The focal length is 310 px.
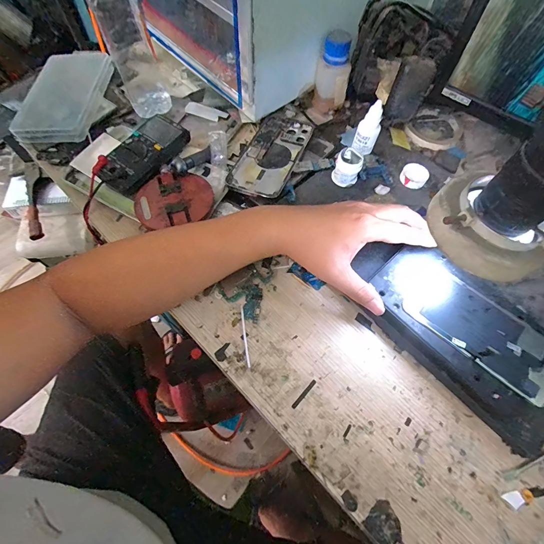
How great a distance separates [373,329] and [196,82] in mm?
487

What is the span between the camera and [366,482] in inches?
11.50

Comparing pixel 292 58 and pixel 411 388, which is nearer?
pixel 411 388

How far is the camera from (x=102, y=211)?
1.370 feet

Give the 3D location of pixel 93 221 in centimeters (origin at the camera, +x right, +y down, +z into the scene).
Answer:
(-24.4, -6.9, 42.4)

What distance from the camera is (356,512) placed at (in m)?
0.283

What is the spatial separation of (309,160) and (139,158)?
0.226m

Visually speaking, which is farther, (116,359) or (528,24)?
(116,359)

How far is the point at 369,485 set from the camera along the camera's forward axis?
0.291 m

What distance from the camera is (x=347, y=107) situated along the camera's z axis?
0.512 metres

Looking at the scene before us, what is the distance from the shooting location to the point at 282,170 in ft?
1.384

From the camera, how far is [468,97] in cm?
41.3

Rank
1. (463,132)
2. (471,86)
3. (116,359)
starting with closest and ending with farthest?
(471,86)
(463,132)
(116,359)

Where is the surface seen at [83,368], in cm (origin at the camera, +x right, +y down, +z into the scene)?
(-31.2, 15.9, 51.4)

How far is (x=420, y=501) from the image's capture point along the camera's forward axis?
0.945ft

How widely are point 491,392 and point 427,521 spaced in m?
0.131

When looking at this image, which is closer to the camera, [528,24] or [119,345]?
[528,24]

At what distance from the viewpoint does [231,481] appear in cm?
90.0

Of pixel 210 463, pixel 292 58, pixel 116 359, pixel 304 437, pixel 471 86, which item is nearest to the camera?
pixel 304 437

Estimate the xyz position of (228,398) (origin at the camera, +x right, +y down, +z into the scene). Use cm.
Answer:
(-10.7, 31.0, 76.0)

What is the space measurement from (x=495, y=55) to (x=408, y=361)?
366 millimetres

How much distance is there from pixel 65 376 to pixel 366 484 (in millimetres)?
470

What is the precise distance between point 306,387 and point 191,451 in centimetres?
77.2
